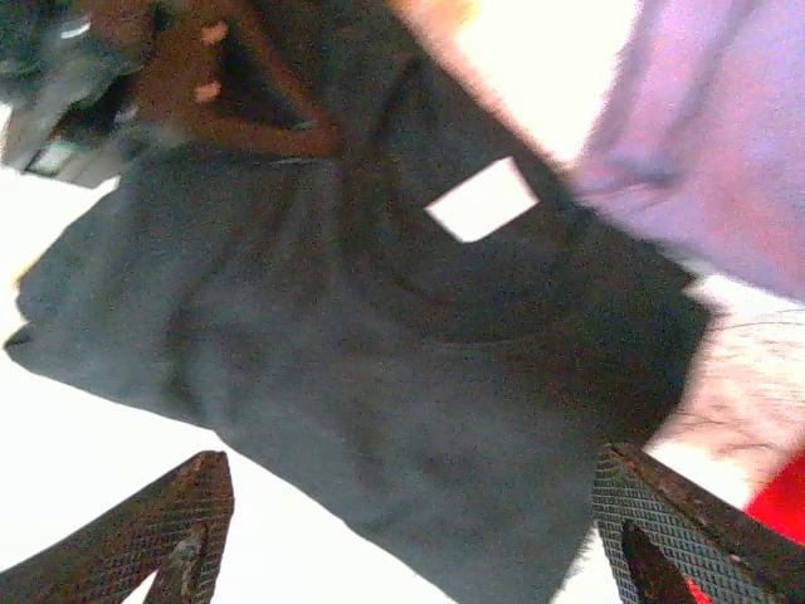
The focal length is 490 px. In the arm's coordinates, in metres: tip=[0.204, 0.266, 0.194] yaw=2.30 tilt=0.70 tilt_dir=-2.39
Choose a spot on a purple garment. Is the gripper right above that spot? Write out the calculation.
Purple garment: at (694, 157)
Spot straight below the gripper: (421, 441)
Offset right in the picture ≈ 0.152 m
Offset up in the picture ≈ 0.146 m
Picture right, in the arm's axes = (cos(yaw), sin(yaw)) = (cos(2.30), sin(2.30)) = (-0.666, 0.746)
Picture up, in the arm's axes = (-sin(yaw), cos(yaw)) = (-0.746, -0.666)
Move = offset right * picture right + offset up * picture up = 0.152 * (-0.666, 0.746) + 0.146 * (-0.746, -0.666) = (-0.210, 0.016) m
New position = tip + move = (0.204, 0.266) + (-0.210, 0.016) = (-0.006, 0.282) m
Length of the move = sqrt((-0.210)^2 + 0.016^2) = 0.211 m
Lined up (within 0.02 m)? 0.211 >= 0.02, so no
